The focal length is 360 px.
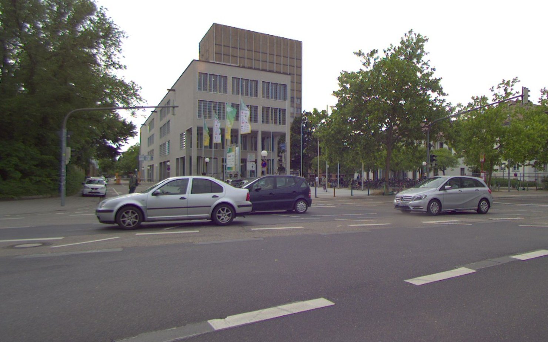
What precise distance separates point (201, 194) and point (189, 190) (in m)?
0.37

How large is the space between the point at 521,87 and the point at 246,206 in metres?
17.1

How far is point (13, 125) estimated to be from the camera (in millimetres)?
31128

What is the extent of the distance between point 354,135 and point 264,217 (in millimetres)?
16797

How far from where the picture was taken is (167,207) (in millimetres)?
10433

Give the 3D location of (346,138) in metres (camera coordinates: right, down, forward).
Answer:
(5.42, -2.31, 27.02)

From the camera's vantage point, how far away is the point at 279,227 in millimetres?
9661

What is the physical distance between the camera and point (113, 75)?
2549 cm

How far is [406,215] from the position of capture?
12.6m

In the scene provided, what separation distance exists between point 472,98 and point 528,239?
32986 millimetres

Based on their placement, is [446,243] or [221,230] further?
[221,230]

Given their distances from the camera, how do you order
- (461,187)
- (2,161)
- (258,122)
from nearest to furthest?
1. (461,187)
2. (2,161)
3. (258,122)

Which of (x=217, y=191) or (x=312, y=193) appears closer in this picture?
(x=217, y=191)

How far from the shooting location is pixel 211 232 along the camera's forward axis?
8.93 meters

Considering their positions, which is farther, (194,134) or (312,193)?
(194,134)

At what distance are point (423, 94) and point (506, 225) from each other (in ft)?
59.4

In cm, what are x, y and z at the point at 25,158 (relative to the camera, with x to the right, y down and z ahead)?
(-1660, -85, 2600)

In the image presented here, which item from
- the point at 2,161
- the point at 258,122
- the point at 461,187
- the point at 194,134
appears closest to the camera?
the point at 461,187

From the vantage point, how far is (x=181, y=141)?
213 ft

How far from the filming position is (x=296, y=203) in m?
15.1

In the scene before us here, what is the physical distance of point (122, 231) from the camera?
9.34 m

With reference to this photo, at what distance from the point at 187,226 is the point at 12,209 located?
11.9 meters

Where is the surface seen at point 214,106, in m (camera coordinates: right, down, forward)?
(-9.43, -10.04, 60.05)
